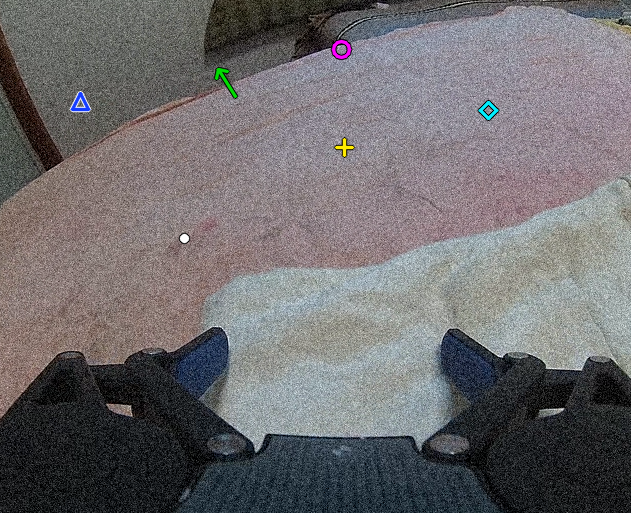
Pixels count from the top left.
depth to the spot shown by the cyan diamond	0.331 m
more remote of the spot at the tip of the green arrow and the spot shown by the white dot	the spot at the tip of the green arrow
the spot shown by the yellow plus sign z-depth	0.340 m
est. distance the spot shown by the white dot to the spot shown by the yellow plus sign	0.164 m
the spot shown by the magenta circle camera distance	0.585 m
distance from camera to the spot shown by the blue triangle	1.231 m
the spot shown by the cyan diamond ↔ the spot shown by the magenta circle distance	0.353 m
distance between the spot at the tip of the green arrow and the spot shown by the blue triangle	0.593 m
